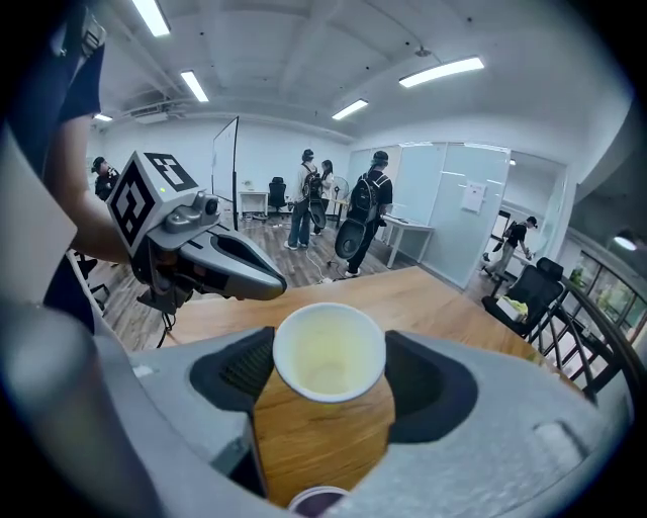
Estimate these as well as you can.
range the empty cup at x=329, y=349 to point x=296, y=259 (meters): 2.25
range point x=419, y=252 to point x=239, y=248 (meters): 3.28
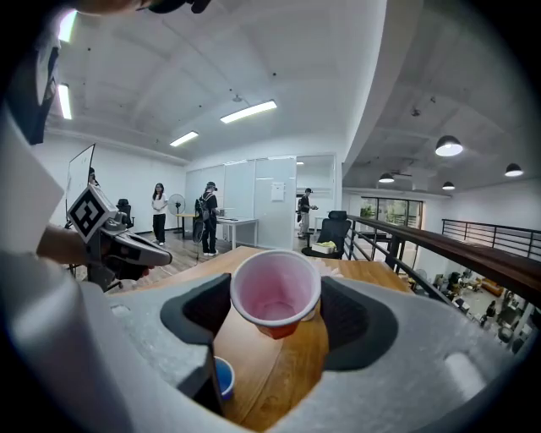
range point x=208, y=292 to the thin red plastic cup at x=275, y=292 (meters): 0.07
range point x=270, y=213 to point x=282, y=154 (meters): 1.56
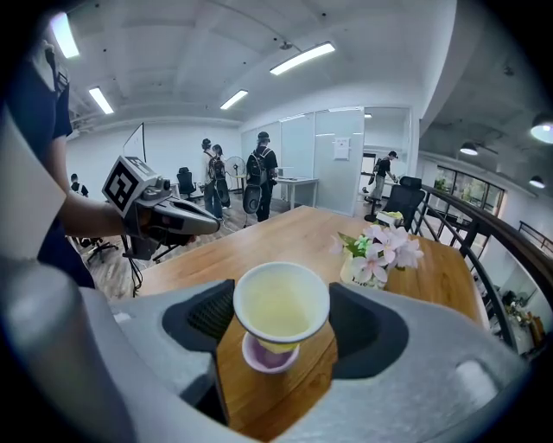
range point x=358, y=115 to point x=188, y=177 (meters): 4.79
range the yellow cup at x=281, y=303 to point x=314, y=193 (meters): 3.30
